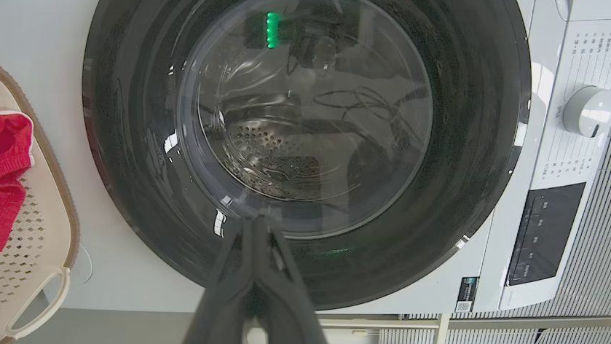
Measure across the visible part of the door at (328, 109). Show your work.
Physical size ≈ 50.1 cm
Edge pixels: (83, 109), (528, 109)
Size in pixels = 528 - 83 = 445 px
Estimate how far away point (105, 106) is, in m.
0.422
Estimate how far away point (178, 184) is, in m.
0.464
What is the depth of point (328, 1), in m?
0.401
